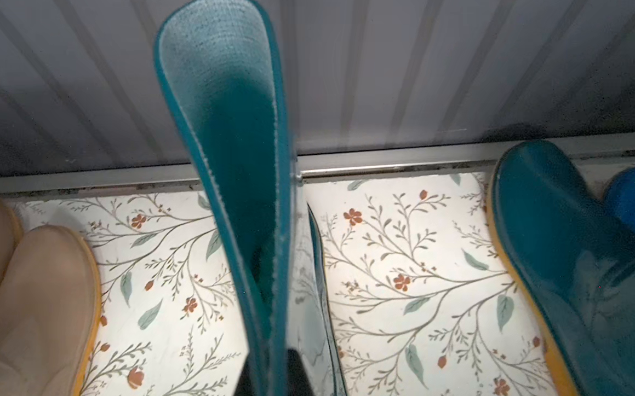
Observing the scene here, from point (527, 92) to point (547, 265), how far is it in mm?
161

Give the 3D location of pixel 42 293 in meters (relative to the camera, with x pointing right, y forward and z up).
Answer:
(-0.246, 0.309, -0.080)

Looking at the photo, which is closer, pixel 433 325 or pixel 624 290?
pixel 624 290

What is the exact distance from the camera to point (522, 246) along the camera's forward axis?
0.365 meters

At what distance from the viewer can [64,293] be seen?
0.320 meters

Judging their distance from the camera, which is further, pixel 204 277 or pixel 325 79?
pixel 204 277

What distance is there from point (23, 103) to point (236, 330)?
0.983 feet

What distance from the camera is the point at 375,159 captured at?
443mm

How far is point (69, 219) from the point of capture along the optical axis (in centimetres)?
39.0

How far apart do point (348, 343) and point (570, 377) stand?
169 millimetres

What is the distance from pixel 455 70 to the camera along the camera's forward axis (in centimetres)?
35.4

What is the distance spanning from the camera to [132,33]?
0.272 m

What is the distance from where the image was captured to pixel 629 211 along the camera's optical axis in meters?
0.376

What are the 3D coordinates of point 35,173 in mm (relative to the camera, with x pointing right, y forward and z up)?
(-372, 441, 29)

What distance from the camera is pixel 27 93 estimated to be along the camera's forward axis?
316mm

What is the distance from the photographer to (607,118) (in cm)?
45.2

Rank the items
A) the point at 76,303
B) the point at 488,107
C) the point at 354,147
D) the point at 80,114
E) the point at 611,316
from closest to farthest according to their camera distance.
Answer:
the point at 611,316 → the point at 76,303 → the point at 80,114 → the point at 488,107 → the point at 354,147

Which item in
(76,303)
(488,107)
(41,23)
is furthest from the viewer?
(488,107)

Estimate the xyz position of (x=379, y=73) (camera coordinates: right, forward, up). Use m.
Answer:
(0.056, 0.347, 0.111)

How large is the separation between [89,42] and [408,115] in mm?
319

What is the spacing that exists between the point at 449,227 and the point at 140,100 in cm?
33.6

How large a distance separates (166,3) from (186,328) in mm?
273
